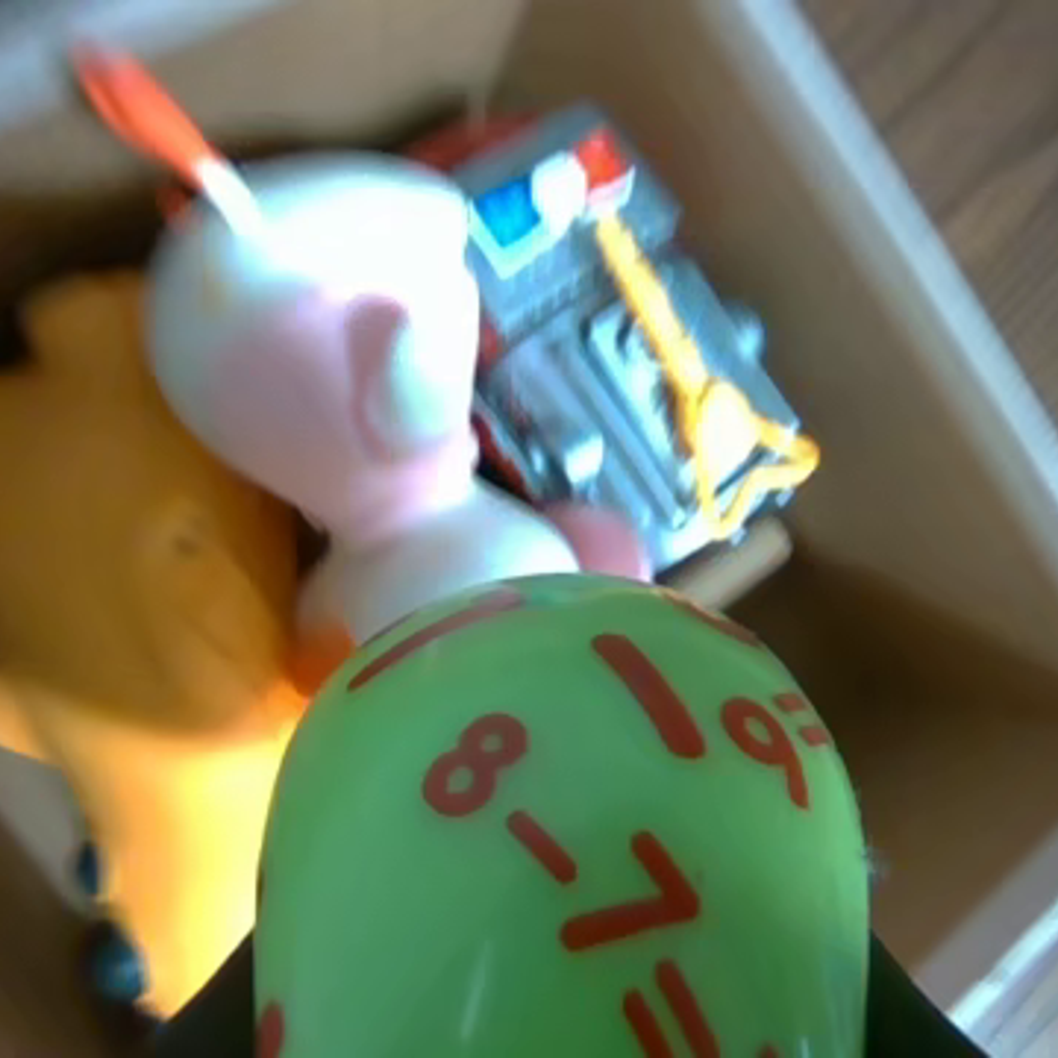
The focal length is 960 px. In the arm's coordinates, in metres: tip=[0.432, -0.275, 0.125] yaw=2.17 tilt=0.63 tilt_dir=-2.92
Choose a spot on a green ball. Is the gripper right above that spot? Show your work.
Green ball: pixel (568, 841)
Spot straight below the gripper: (530, 867)
Error right in the image ≈ -0.006 m (measured parallel to the ground, though from here the point appears right of the landing spot)
Error up in the image ≈ 0.009 m
Image right, in the arm's axes = (cos(yaw), sin(yaw)) = (cos(2.17), sin(2.17)) = (-0.564, 0.826)
Image up, in the arm's axes = (-sin(yaw), cos(yaw)) = (-0.826, -0.564)
Move = error right × image right + error up × image up = -0.006 × (-0.564, 0.826) + 0.009 × (-0.826, -0.564) = (-0.004, -0.010) m
New position = tip + move = (0.432, -0.275) + (-0.004, -0.010) = (0.428, -0.285) m
Length of the move = √((-0.004)² + (-0.010)²) = 0.011 m
Lined up (within 0.02 m)? 0.011 < 0.02, so yes
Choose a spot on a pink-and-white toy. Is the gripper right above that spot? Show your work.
Pink-and-white toy: pixel (312, 312)
Spot straight below the gripper: (530, 867)
Error right in the image ≈ -0.022 m
Error up in the image ≈ 0.071 m
Image right, in the arm's axes = (cos(yaw), sin(yaw)) = (cos(2.17), sin(2.17)) = (-0.564, 0.826)
Image up, in the arm's axes = (-sin(yaw), cos(yaw)) = (-0.826, -0.564)
Move = error right × image right + error up × image up = -0.022 × (-0.564, 0.826) + 0.071 × (-0.826, -0.564) = (-0.046, -0.058) m
New position = tip + move = (0.432, -0.275) + (-0.046, -0.058) = (0.386, -0.333) m
Length of the move = √((-0.046)² + (-0.058)²) = 0.074 m
Lined up (within 0.02 m)? 0.074 ≥ 0.02, so no
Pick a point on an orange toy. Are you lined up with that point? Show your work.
Orange toy: pixel (104, 542)
Spot straight below the gripper: (530, 867)
Error right in the image ≈ -0.053 m
Error up in the image ≈ 0.037 m
Image right, in the arm's axes = (cos(yaw), sin(yaw)) = (cos(2.17), sin(2.17)) = (-0.564, 0.826)
Image up, in the arm's axes = (-sin(yaw), cos(yaw)) = (-0.826, -0.564)
Move = error right × image right + error up × image up = -0.053 × (-0.564, 0.826) + 0.037 × (-0.826, -0.564) = (-0.001, -0.065) m
New position = tip + move = (0.432, -0.275) + (-0.001, -0.065) = (0.431, -0.340) m
Length of the move = √((-0.001)² + (-0.065)²) = 0.065 m
Lined up (within 0.02 m)? 0.065 ≥ 0.02, so no
